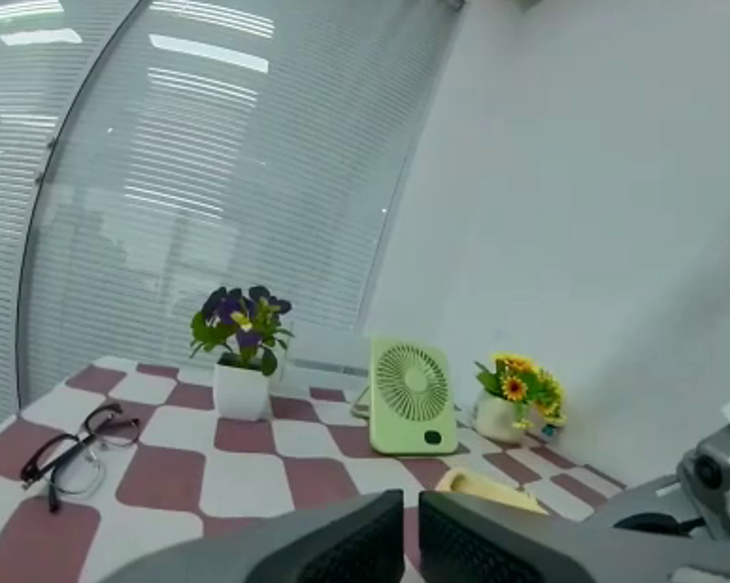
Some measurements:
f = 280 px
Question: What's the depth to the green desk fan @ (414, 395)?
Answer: ~0.351m

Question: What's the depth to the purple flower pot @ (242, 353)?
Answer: ~0.304m

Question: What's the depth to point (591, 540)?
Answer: ~0.039m

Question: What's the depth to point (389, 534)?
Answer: ~0.076m

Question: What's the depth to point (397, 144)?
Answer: ~0.934m

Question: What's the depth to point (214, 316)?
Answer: ~0.300m

